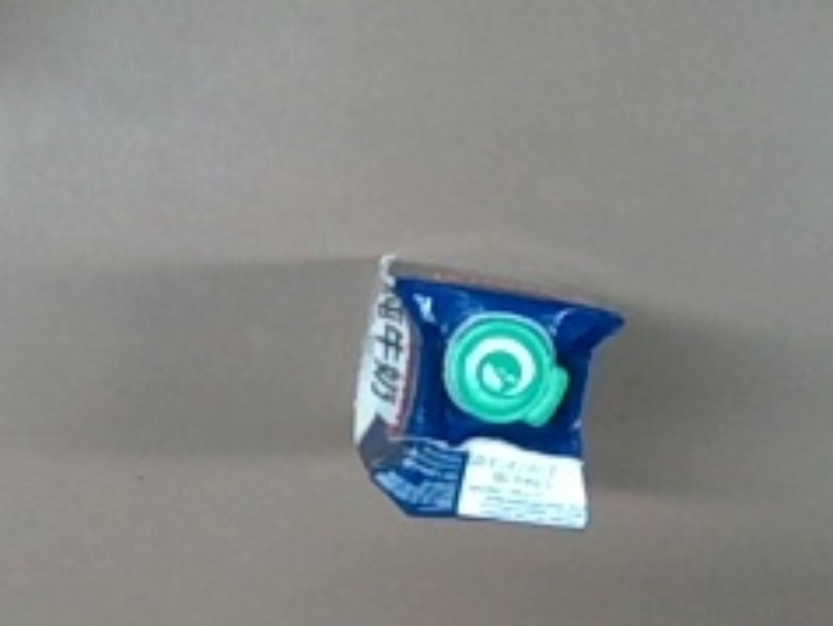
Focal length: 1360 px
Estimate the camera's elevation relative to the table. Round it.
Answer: 60 centimeters
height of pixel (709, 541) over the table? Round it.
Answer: 0 centimeters
